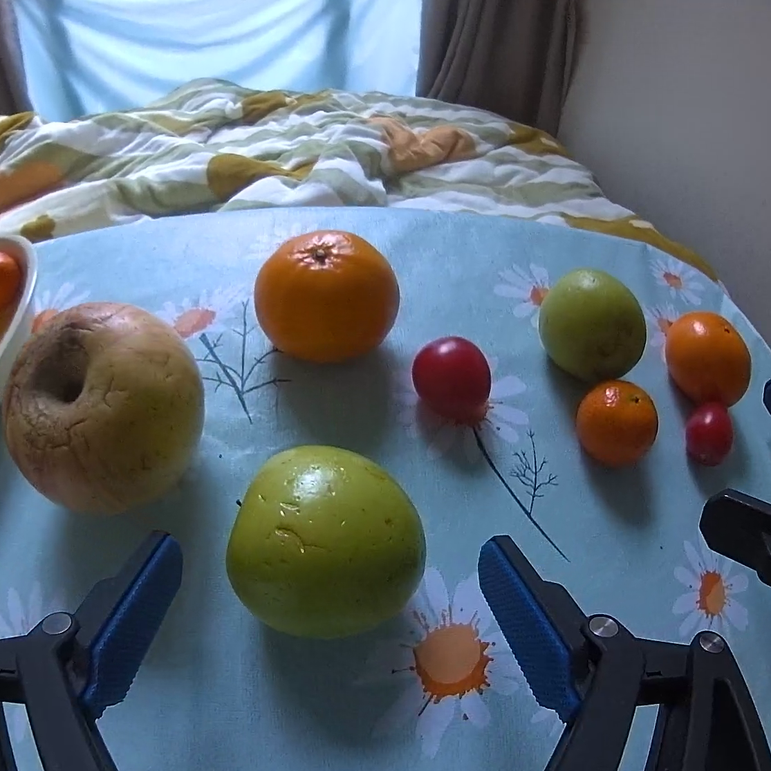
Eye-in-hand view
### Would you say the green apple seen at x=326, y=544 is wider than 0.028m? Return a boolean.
True

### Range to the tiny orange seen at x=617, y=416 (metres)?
0.139

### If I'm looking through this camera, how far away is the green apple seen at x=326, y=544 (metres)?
0.093

